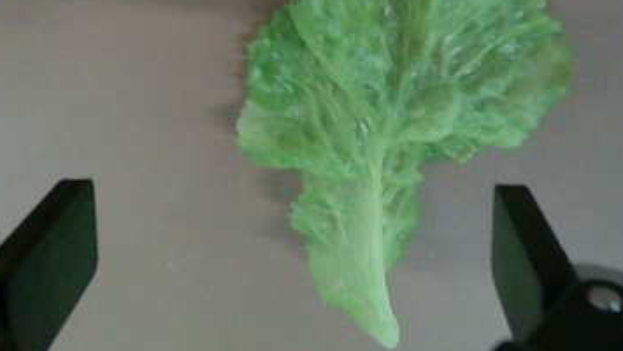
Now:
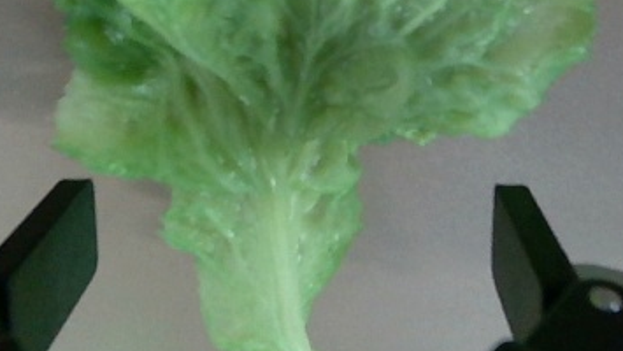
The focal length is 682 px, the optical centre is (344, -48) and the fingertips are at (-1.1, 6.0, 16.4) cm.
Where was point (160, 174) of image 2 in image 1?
[303, 165]
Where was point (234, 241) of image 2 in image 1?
[340, 219]
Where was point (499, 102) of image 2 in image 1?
[513, 123]
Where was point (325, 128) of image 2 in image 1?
[408, 135]
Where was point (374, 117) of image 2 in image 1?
[438, 126]
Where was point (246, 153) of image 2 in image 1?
[358, 151]
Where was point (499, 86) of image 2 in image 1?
[513, 112]
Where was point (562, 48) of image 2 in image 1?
[551, 88]
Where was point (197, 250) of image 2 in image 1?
[314, 227]
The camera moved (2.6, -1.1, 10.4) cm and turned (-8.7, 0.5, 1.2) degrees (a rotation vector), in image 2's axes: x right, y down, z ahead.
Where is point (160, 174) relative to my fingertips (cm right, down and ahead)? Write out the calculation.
In image 1: (303, 165)
Lens distortion: small
Corrected for the turn = (303, 165) rotated by (8.7, -0.5, -1.2) degrees = (302, 57)
Shift in x = 302 − 160 = 142 px
Pixels from centre = 302 − 344 = -42 px
Depth = (focal length × move right − pixels from centre × move ahead) / shift = (682 × 2.6 − (-42) × 10.4) / 142 = (1773.2 − (-436.8)) / 142 = 2210 / 142 = 15.6 cm
Right of the camera = (x − centre x) × depth / focal length = (160 − 344) × 15.6 / 682 = -4.2 cm
Down from the camera = (y − centre y) × depth / focal length = (174 − (-48)) × 15.6 / 682 = 5.1 cm
Offset = (right, down, depth) − fingertips = (-4.2, 5.1, 15.6) − (-1.1, 6.0, 16.4) = (-3.1, -0.9, -0.8) cm
Would the fingertips close on that exact spot? maybe
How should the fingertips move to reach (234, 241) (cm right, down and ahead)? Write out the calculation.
In image 1: (340, 219)
Lens distortion: small
Corrected for the turn = (340, 219) rotated by (8.7, -0.5, -1.2) degrees = (339, 106)
Shift in y = 106 − 241 = -135 px
Pixels from centre = 106 − (-48) = 154 px
Depth = (focal length × move down − pixels from centre × move ahead) / shift = (682 × (-1.1) − 154 × 10.4) / (-135) = (-750.2 − 1601.6) / (-135) = -2351.8 / (-135) = 17.4 cm
Right of the camera = (x − centre x) × depth / focal length = (234 − 344) × 17.4 / 682 = -2.8 cm
Down from the camera = (y − centre y) × depth / focal length = (241 − (-48)) × 17.4 / 682 = 7.4 cm
Offset = (right, down, depth) − fingertips = (-2.8, 7.4, 17.4) − (-1.1, 6.0, 16.4) = (-1.7, 1.4, 1.0) cm
Would the fingertips close on that exact spot? maybe
